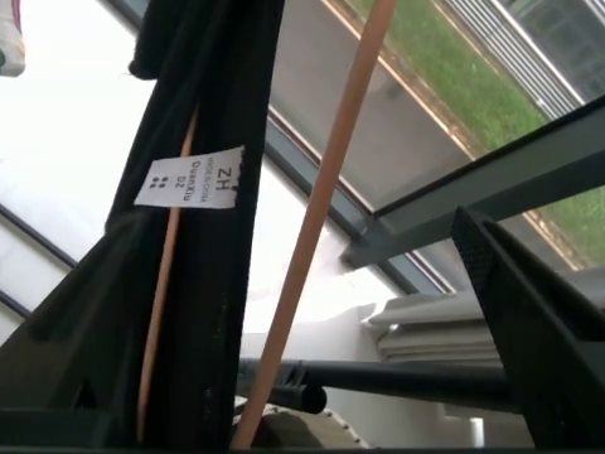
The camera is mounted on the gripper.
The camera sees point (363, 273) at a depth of 4.6 feet.
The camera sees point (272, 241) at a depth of 4.1 feet.
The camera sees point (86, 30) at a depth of 3.7 feet.
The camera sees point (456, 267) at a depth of 4.6 feet.
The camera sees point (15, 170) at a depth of 3.0 feet.
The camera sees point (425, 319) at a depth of 3.7 feet.
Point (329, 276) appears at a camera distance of 4.4 feet.
